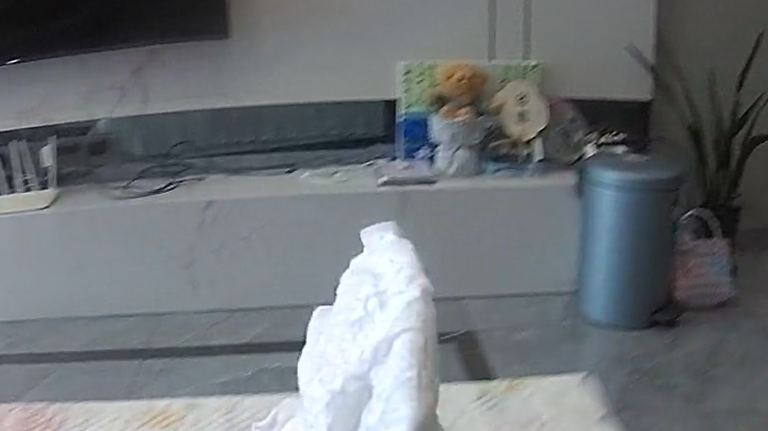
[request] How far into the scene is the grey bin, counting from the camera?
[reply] It's about 1.63 metres away.
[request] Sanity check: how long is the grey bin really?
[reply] It's about 0.42 metres long.
